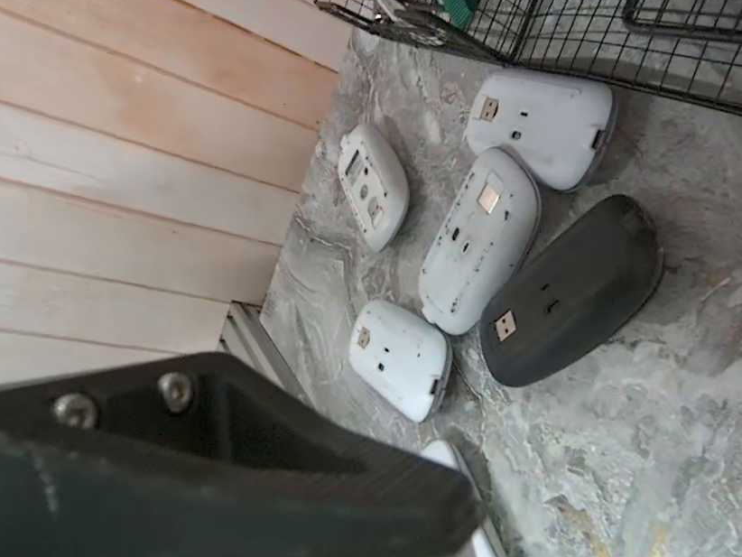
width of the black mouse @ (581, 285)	2.1 inches
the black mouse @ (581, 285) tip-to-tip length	4.4 inches
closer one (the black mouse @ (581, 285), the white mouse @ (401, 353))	The black mouse
